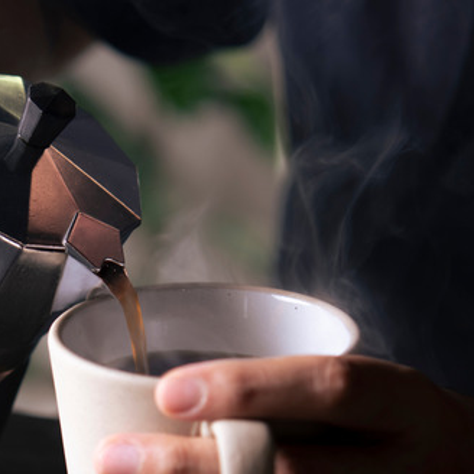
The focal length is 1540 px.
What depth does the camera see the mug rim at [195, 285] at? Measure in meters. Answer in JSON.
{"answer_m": 0.503}
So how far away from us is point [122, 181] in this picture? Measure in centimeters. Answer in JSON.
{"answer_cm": 49.2}
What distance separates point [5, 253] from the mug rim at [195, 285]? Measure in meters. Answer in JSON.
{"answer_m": 0.068}
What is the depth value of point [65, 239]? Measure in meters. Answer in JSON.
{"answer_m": 0.467}
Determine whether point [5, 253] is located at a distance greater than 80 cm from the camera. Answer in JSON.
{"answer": false}
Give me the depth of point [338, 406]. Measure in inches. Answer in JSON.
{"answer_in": 16.9}
